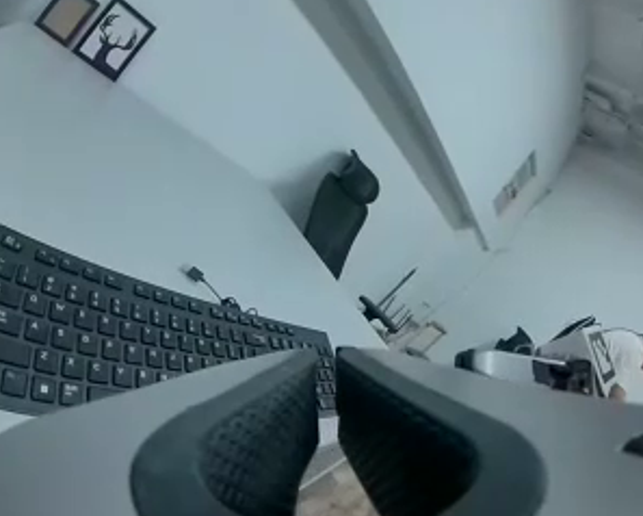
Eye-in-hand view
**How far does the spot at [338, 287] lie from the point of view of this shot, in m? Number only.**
0.934

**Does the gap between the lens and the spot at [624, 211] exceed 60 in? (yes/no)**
Yes

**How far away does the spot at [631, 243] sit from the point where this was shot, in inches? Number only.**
85.9

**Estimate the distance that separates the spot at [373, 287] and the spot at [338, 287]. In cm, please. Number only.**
139.6

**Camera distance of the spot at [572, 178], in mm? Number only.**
2615

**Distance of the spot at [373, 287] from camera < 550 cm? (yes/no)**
Yes

